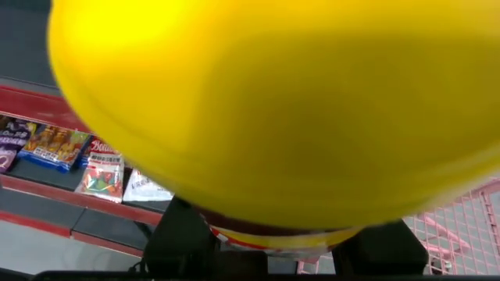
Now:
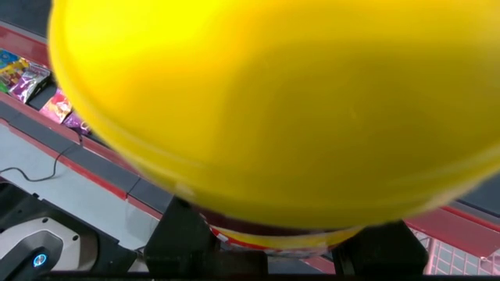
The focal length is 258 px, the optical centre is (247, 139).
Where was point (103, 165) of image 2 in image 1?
[35, 204]
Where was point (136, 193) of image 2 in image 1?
[83, 228]
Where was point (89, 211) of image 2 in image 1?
[24, 261]
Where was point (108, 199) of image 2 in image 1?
[48, 241]
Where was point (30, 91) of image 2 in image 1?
out of view
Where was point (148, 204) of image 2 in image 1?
[98, 236]
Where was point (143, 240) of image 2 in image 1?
hidden
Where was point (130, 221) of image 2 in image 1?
[79, 259]
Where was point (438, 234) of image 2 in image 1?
hidden
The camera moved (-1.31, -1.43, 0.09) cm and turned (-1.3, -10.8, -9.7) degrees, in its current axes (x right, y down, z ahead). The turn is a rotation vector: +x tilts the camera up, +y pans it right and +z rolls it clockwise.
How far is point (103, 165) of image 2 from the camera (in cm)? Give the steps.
In image 1: (35, 204)
Lens distortion: small
Corrected for the turn = (35, 204) rotated by (1.3, 10.8, 9.7) degrees = (101, 162)
Parallax in y = 162 - 165 = -3 px, too small to triangulate
Estimated depth ≈ 117.9 cm
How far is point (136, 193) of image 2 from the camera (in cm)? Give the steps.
In image 1: (83, 228)
Lens distortion: small
Corrected for the turn = (83, 228) rotated by (1.3, 10.8, 9.7) degrees = (135, 191)
Parallax in y = 191 - 193 = -2 px, too small to triangulate
Estimated depth ≈ 112.9 cm
